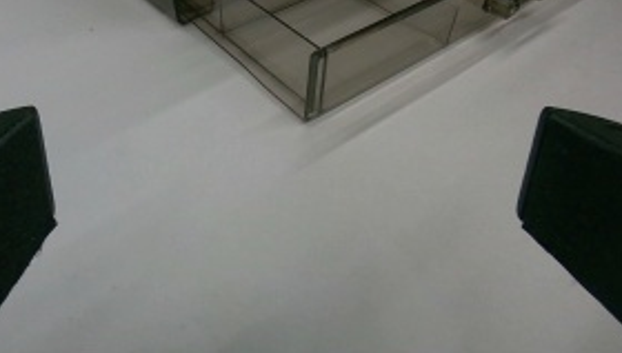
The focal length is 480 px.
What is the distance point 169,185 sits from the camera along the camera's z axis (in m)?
0.155

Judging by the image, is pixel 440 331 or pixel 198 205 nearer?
pixel 440 331

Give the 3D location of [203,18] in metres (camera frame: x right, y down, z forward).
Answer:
(-0.052, -0.076, 0.222)

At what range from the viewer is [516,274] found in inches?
5.53

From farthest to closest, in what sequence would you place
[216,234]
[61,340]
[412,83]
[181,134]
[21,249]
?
1. [412,83]
2. [181,134]
3. [216,234]
4. [61,340]
5. [21,249]

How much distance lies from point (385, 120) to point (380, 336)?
0.271 ft

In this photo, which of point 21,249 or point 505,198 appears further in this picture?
point 505,198

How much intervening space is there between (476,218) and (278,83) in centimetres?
8.8

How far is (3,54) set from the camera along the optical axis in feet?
0.661

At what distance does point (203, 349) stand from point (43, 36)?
0.580 feet

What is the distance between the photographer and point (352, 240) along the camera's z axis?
14.5 centimetres

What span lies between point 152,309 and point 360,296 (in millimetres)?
56

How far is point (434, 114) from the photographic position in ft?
0.607

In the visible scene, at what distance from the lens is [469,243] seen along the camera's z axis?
0.480 feet

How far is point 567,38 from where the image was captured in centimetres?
22.3

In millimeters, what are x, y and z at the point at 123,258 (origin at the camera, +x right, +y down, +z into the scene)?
(-55, 24, 135)

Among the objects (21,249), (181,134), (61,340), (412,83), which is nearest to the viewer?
(21,249)

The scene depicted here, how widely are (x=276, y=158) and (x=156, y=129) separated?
0.047 metres

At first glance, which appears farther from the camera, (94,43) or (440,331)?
(94,43)

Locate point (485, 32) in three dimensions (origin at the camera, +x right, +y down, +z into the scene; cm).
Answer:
(7.8, -6.5, 22.4)

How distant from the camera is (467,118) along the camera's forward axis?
0.603ft

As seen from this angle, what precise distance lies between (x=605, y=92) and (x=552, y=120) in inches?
5.83

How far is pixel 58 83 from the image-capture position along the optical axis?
0.189 meters
